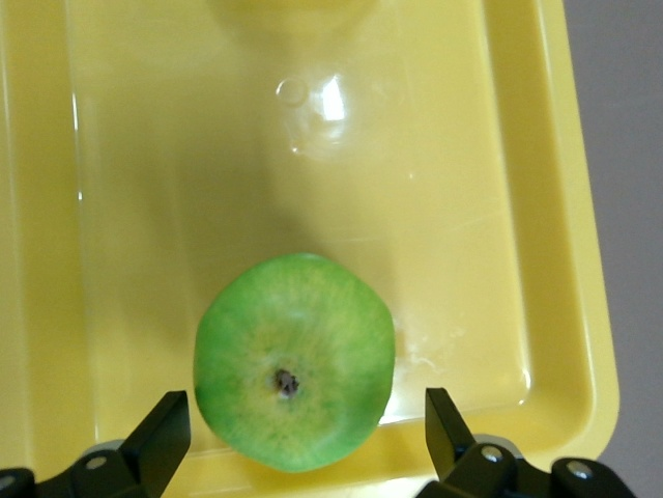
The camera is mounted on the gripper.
The along-axis distance from the fingertips to the tray at <188, 140> works out to four centimetres.
In the wrist camera image, the vertical offset of the tray at <188, 140> from the gripper's pointing line is eleven centimetres up.
Horizontally, the tray at <188, 140> is offset from the gripper to the left.
From the fingertips, the distance to the apple at <293, 357> comes to five centimetres.
